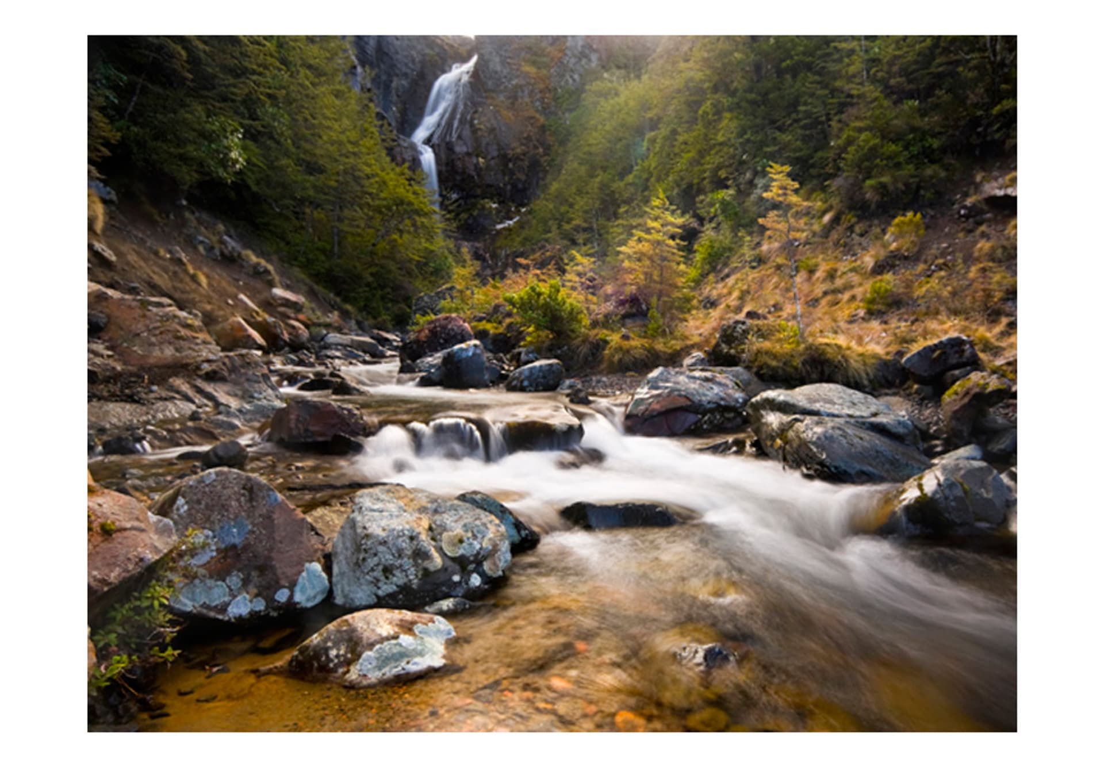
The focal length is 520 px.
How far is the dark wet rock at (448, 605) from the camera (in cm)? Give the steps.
Endpoints: (425, 611), (473, 601)
Physical size: about 29.8 cm
Apparent size = sqrt((473 - 425)^2 + (611 - 601)^2) = 49 px
Distance from the camera = focal length * physical size / apparent size = 520 * 29.8 / 49 = 316.2 cm
